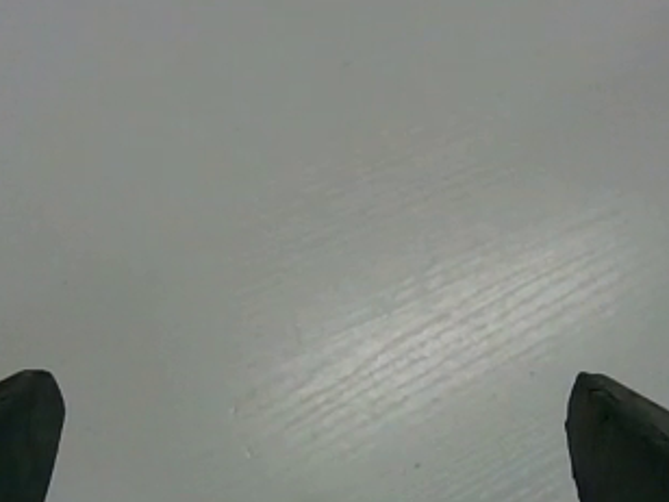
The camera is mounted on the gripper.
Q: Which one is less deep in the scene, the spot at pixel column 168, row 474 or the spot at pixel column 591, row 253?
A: spot at pixel column 168, row 474
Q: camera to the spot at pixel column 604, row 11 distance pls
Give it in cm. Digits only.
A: 38.6
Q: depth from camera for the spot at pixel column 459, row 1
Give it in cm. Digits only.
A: 37.5
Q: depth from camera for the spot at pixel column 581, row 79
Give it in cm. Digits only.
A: 37.5
